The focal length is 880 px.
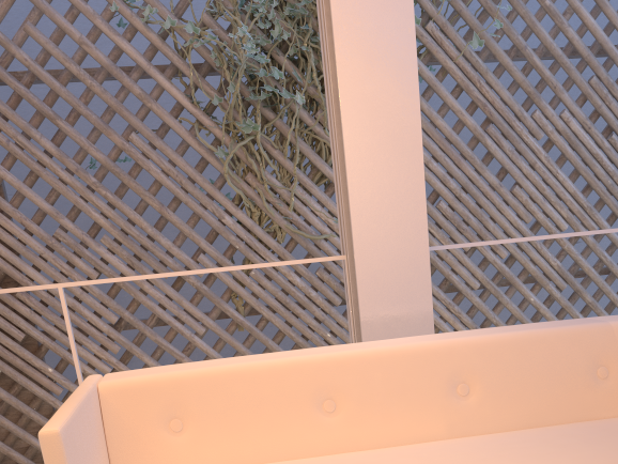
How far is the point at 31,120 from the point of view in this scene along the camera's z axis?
3.29 metres

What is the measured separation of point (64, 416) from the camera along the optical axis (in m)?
1.11

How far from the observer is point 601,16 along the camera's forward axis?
5.02 meters

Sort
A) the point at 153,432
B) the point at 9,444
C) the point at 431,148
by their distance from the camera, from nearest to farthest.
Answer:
1. the point at 153,432
2. the point at 9,444
3. the point at 431,148

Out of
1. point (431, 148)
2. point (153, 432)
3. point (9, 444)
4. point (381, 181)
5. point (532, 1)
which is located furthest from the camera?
point (532, 1)

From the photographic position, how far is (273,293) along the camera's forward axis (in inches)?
133

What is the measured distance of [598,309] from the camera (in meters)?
3.67

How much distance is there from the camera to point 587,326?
4.92ft

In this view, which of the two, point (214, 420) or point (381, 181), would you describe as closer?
point (214, 420)

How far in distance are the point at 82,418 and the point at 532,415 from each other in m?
0.71

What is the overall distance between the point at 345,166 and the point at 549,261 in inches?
79.1

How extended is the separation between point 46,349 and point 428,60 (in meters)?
1.69

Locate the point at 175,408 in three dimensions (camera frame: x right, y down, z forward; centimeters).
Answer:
(-21, 26, 140)

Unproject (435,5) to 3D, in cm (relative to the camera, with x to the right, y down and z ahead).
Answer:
(45, -72, 357)

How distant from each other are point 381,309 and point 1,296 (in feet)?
5.84

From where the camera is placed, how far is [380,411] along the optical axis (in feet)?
4.66

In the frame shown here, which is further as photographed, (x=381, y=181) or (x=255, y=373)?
(x=381, y=181)

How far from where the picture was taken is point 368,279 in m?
1.83

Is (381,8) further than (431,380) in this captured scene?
Yes

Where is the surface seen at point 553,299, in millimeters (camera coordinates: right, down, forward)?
(981, 244, 3692)

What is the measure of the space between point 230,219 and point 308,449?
79.3 inches

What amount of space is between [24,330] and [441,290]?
1509mm

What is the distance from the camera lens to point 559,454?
1191 mm
